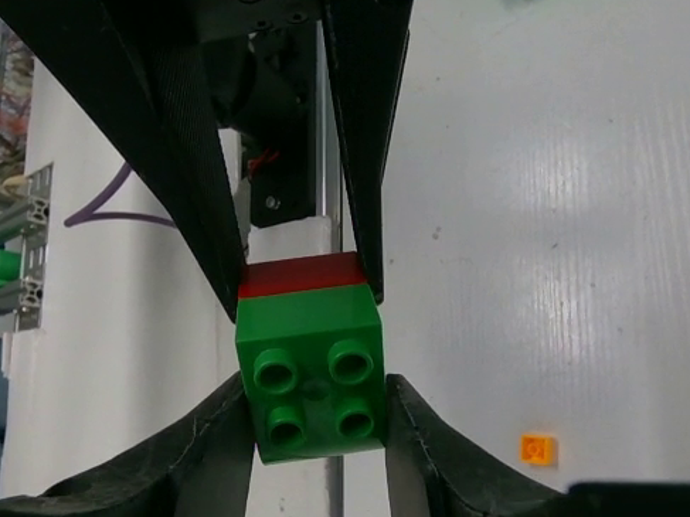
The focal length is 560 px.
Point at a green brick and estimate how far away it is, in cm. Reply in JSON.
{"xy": [313, 363], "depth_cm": 12.3}
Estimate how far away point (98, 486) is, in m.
0.08
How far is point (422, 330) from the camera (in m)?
0.39
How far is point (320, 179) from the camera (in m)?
0.46
